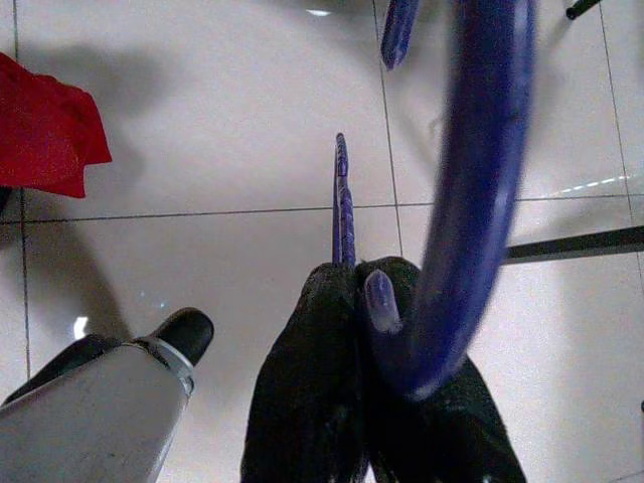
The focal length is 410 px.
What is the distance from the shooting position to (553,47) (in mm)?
855

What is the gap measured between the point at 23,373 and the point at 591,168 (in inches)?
42.26

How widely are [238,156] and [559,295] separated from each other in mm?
673

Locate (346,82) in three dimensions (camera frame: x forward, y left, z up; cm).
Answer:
(70.1, -4.4, 26.5)

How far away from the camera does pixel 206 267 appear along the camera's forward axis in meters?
0.608

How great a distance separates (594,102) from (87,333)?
105.1 centimetres

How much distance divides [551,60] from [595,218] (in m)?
0.345

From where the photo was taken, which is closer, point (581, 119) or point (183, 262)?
point (183, 262)

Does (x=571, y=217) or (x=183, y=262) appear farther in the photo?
(x=571, y=217)

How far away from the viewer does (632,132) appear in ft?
2.910

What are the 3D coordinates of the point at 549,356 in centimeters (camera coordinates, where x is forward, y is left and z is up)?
(77.9, -44.4, -23.6)

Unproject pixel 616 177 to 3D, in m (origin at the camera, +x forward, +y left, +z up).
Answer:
(0.869, -0.638, 0.124)

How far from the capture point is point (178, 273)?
59.7cm

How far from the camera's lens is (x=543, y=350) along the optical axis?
2.547ft

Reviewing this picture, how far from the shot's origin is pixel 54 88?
1.766 ft

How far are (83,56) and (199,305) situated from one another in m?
0.397

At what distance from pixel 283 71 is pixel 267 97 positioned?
2.13 inches

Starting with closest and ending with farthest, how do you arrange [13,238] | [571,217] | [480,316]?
1. [480,316]
2. [13,238]
3. [571,217]

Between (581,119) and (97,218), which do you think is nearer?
(97,218)

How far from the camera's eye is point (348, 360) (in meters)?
0.061

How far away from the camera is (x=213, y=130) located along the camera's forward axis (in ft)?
2.064

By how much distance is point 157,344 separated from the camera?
33.6 centimetres

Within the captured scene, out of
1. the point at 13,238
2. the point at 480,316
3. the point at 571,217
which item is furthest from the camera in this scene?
the point at 571,217
